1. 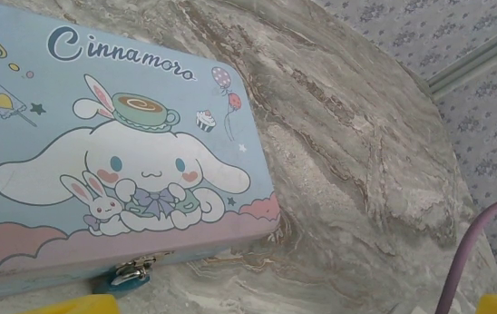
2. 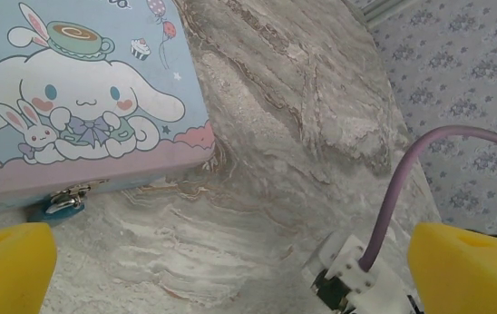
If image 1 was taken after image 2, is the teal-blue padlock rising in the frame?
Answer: no
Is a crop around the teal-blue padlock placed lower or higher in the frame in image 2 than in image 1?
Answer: higher
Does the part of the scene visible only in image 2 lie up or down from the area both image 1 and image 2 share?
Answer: down
